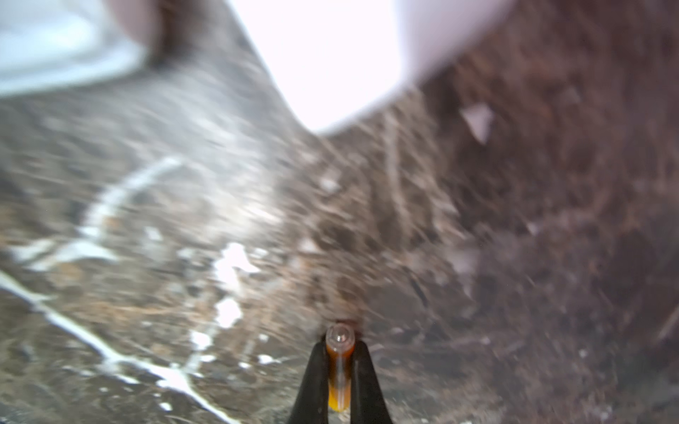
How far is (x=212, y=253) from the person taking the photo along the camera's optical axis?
7.8 cm

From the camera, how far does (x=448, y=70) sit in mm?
55

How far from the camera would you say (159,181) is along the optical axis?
67 millimetres

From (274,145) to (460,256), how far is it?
0.07 metres

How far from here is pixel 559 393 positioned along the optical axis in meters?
0.12

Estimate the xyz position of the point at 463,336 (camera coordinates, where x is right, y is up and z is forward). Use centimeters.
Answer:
(5.1, -4.4, 9.6)

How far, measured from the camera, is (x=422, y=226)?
0.07 meters

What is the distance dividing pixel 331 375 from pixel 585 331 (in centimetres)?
10.4

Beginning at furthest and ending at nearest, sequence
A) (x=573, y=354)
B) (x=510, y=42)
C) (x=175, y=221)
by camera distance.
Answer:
1. (x=573, y=354)
2. (x=175, y=221)
3. (x=510, y=42)

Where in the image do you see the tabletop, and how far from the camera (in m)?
[184, 220], 0.072 m

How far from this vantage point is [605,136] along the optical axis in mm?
61

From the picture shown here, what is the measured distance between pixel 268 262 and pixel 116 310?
2.51 inches

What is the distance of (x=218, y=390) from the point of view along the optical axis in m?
0.11

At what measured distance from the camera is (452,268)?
8.1 centimetres

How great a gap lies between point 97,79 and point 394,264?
9.1cm

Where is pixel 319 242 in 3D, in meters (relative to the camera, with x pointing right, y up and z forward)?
(-0.005, -0.007, 0.076)

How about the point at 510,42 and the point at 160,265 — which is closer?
the point at 510,42

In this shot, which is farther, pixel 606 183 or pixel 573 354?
pixel 573 354
